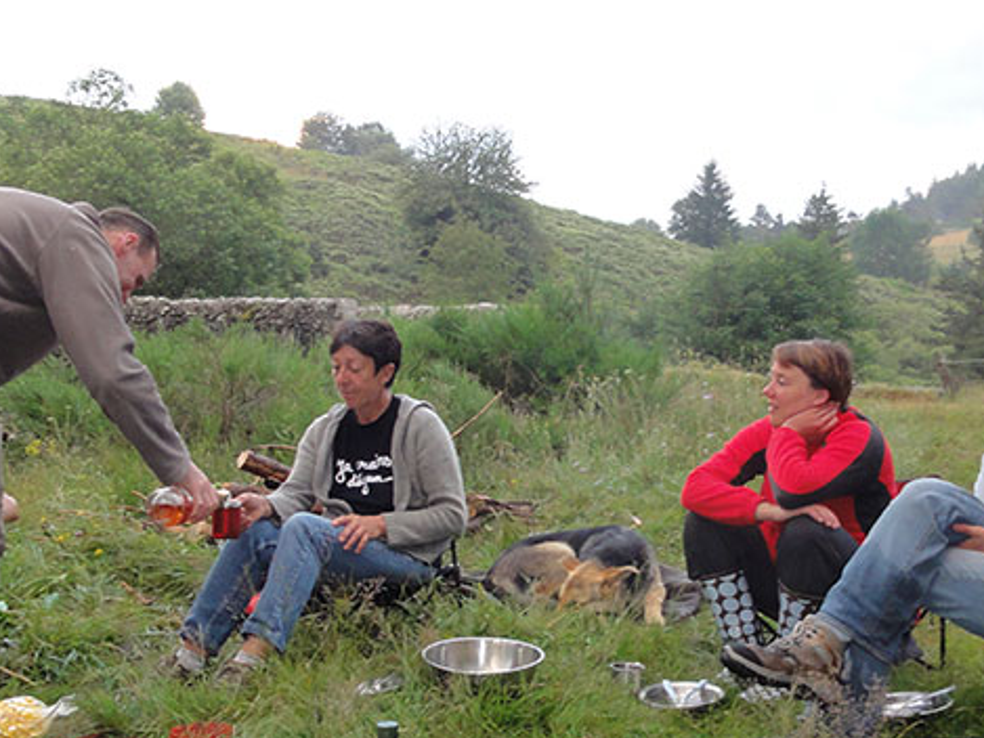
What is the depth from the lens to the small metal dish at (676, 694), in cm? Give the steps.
Edge pixels: (636, 695), (726, 695)
True span across the line of sight: about 32.2 cm
Span in pixels = 726 - 636 = 90 px
Focal length: about 1060 px
Distance = focal length * true span / span in pixels = 1060 * 32.2 / 90 = 379.2 cm
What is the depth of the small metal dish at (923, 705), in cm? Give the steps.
Edge pixels: (882, 709), (954, 703)
True span across the line of sight: about 24.2 cm
Span in pixels = sqrt((954 - 882)^2 + (709 - 703)^2) = 72 px
Distance = focal length * true span / span in pixels = 1060 * 24.2 / 72 = 356.3 cm
